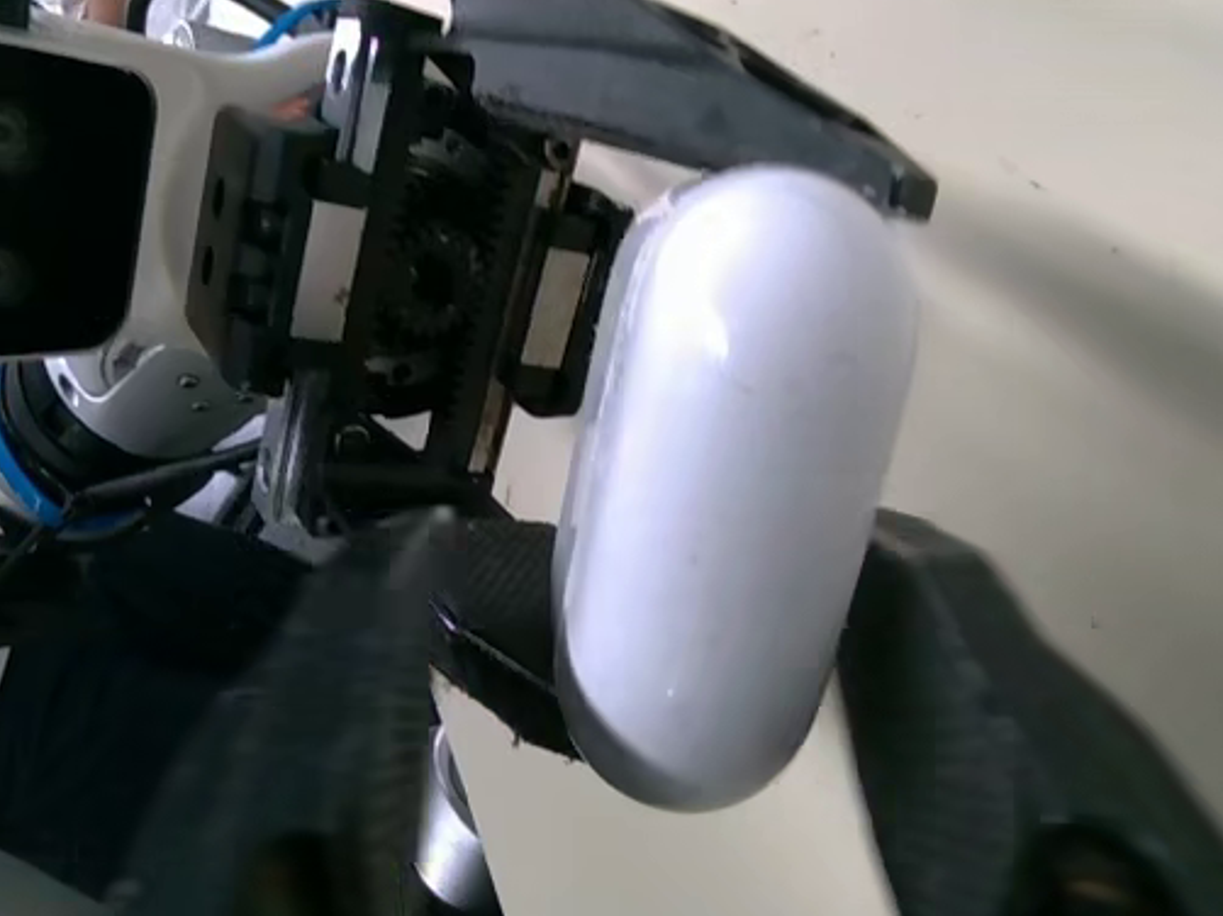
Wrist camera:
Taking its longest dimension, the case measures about 5.0 centimetres.
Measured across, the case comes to 2.4 centimetres.
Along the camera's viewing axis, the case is 6.8 centimetres out.
